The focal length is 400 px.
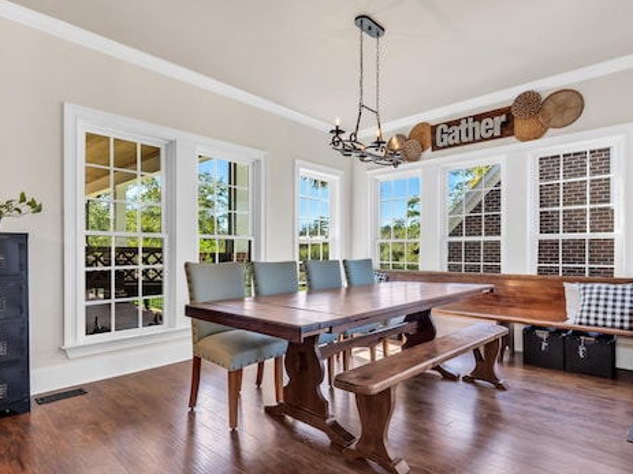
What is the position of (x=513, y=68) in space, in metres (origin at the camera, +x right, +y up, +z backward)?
(1.90, 1.61, -3.89)

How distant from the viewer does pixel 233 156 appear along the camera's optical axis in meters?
4.53

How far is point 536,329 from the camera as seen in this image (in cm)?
373

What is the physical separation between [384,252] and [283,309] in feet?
11.9

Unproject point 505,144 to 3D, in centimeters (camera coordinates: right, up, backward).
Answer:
(211, 103, -447)

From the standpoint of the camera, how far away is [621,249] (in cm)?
377

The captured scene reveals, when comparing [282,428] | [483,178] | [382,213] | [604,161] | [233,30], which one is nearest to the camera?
[282,428]

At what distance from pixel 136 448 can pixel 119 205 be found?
226 centimetres

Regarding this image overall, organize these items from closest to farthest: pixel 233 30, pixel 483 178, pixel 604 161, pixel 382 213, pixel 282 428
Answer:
pixel 282 428 < pixel 233 30 < pixel 604 161 < pixel 483 178 < pixel 382 213

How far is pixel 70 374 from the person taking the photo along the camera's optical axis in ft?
10.5

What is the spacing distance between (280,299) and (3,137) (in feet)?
7.78

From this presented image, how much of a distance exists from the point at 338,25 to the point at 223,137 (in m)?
1.77

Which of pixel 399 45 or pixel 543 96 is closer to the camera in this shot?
pixel 399 45

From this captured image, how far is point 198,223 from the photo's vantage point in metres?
4.21

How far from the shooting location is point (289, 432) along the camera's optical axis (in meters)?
2.36

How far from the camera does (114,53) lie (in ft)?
11.6

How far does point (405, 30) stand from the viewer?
325 centimetres

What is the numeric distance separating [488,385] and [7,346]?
3494mm

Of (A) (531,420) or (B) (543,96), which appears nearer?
(A) (531,420)

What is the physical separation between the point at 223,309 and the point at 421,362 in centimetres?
118

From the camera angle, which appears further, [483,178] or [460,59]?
[483,178]

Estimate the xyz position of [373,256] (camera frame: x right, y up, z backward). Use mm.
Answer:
(841, -291, -5801)

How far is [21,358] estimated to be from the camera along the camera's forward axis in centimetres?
268
